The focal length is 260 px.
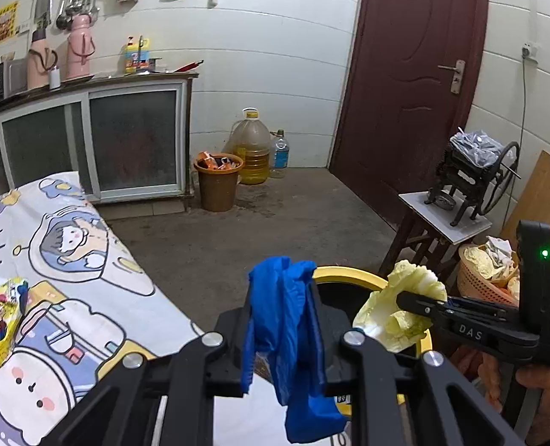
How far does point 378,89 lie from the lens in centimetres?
147.5

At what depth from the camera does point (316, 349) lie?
7.4 cm

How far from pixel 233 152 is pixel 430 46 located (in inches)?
56.08

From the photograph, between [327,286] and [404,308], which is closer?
[404,308]

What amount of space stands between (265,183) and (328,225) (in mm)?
575

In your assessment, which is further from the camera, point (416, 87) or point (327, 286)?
point (416, 87)

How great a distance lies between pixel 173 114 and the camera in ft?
3.53

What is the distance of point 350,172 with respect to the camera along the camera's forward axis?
1909 mm

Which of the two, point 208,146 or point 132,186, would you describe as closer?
point 132,186

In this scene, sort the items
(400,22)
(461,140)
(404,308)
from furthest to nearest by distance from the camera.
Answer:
(400,22)
(461,140)
(404,308)

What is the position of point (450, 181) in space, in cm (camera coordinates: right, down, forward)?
(65.0, -15.8, 80.8)

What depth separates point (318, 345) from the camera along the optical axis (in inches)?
2.95

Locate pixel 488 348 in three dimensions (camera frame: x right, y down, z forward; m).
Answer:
(0.147, 0.087, 0.119)

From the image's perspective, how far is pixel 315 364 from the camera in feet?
0.23

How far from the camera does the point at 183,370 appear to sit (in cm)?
6.1

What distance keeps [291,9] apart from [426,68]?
99.1 centimetres

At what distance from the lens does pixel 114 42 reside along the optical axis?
1105 millimetres

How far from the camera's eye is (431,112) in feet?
3.71

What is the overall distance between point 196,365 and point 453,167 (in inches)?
40.68

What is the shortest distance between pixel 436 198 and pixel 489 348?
948mm

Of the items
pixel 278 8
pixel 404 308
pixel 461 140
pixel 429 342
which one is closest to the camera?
pixel 404 308

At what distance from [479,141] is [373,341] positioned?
42.17 inches

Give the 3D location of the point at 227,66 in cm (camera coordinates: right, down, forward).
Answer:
(-31.6, -103.4, 148.8)
